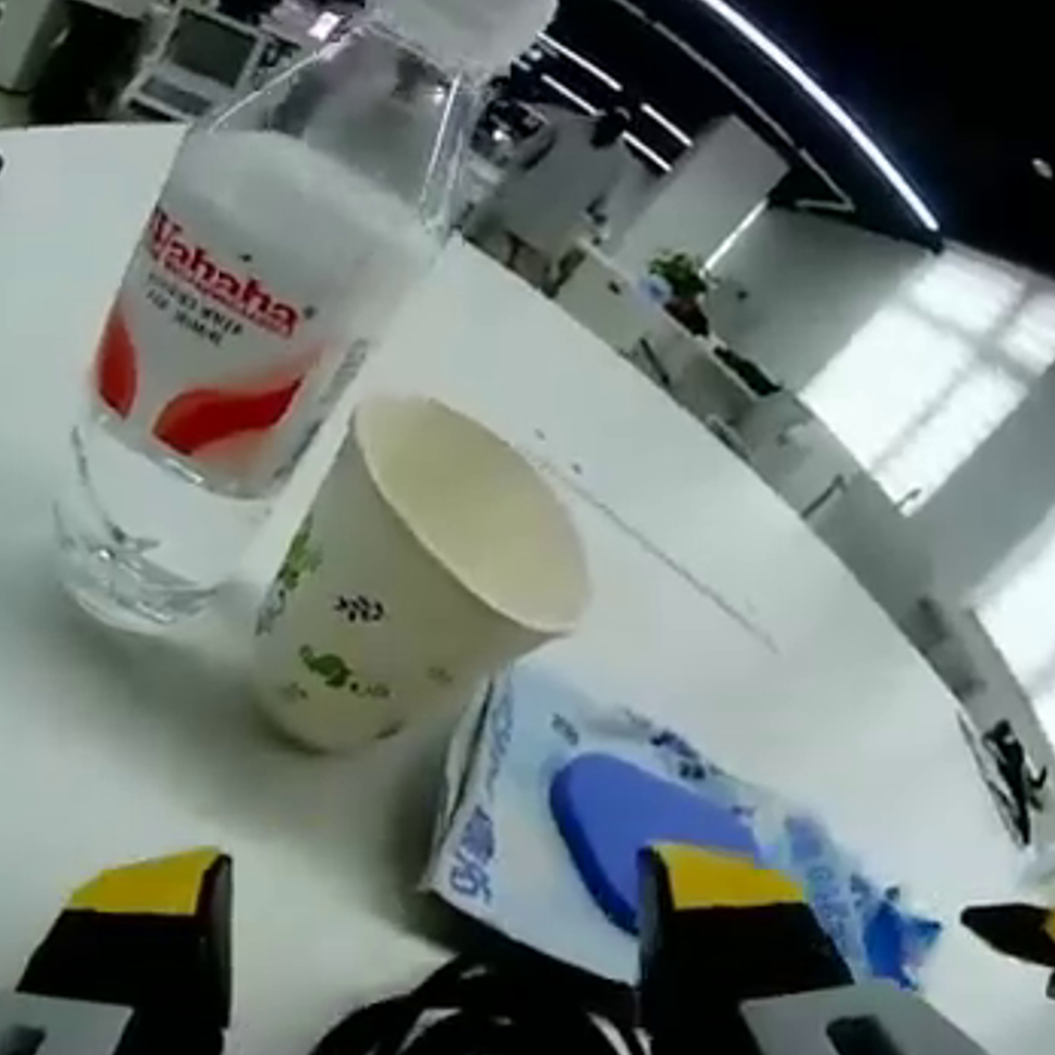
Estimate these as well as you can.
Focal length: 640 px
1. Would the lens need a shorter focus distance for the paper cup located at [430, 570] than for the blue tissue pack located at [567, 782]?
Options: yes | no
yes
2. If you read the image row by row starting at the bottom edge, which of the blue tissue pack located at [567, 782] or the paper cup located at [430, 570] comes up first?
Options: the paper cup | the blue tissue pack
the blue tissue pack
